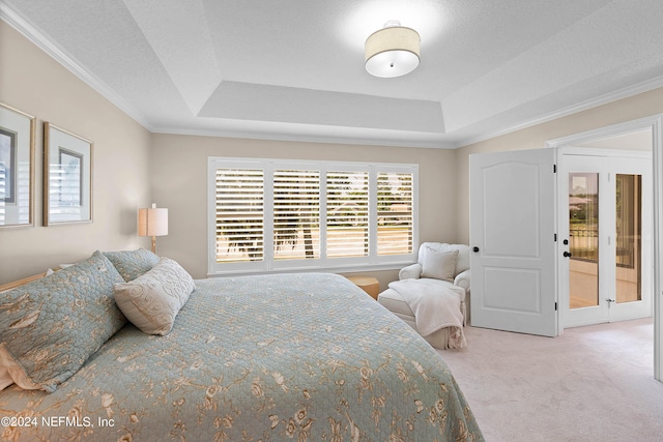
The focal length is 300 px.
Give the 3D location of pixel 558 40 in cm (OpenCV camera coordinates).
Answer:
(180, -143, 238)

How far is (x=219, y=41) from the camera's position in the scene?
7.88 feet

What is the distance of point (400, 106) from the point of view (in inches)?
146

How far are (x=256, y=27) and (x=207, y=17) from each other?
334 millimetres

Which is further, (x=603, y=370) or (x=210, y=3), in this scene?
(x=603, y=370)

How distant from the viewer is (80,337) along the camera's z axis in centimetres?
123

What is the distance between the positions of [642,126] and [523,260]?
62.1 inches

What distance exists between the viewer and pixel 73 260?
2168mm

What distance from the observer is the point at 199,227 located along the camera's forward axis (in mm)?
3889

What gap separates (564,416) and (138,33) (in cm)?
372

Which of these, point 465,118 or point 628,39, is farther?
point 465,118

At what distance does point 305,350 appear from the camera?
4.44 ft

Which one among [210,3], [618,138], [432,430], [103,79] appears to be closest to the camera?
[432,430]

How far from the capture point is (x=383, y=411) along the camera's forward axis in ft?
3.97

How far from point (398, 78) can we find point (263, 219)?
2362mm

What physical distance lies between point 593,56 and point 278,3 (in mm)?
2405

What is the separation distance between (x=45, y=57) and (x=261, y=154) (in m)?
2.35

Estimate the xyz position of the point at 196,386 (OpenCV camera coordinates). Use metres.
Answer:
(-0.50, 0.61, 1.11)

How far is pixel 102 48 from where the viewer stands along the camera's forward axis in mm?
1979

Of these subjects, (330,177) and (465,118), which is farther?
(330,177)

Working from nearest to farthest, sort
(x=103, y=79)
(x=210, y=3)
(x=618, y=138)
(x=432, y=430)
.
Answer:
(x=432, y=430) → (x=210, y=3) → (x=103, y=79) → (x=618, y=138)

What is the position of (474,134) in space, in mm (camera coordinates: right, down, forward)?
(1992, -1208, 4180)

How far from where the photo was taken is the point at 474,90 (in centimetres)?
327
